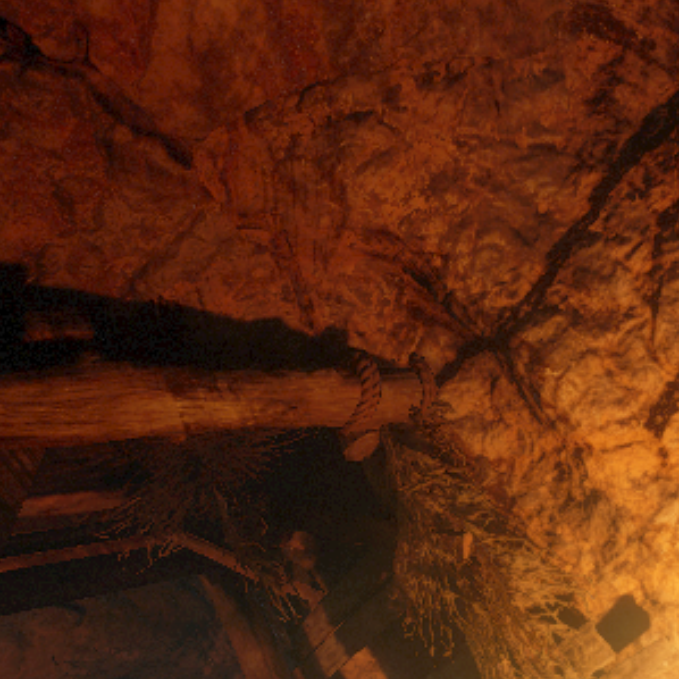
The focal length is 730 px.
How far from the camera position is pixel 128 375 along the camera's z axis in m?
3.39

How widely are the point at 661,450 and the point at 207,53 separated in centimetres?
283

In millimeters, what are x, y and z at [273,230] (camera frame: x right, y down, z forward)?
(-306, -530, 4072)

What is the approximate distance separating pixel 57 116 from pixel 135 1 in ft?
1.77

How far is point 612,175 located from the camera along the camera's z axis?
3926 millimetres

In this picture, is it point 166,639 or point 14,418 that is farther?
point 166,639

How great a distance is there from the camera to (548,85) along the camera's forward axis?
3962 mm

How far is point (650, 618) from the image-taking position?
3.74 m

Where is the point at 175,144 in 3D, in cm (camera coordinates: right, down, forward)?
(-68, -81, 358)

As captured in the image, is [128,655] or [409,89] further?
[128,655]

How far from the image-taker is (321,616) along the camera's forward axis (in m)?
5.57

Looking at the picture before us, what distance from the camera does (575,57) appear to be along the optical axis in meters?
3.94

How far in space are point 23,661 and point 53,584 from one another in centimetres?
183

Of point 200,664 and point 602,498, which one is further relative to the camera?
point 200,664

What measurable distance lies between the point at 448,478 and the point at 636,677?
1.55 meters

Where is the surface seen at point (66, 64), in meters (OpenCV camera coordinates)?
(-0.97, -0.97, 3.15)

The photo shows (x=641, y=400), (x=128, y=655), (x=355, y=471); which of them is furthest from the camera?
(x=128, y=655)

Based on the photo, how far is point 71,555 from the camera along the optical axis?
529 cm

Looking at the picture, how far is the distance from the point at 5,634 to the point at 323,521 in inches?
132

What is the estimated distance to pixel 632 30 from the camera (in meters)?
3.77

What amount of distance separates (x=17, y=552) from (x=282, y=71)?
3.53 m

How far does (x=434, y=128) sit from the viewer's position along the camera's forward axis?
12.7 ft

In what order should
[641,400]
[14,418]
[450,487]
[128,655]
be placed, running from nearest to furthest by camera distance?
[14,418], [641,400], [450,487], [128,655]
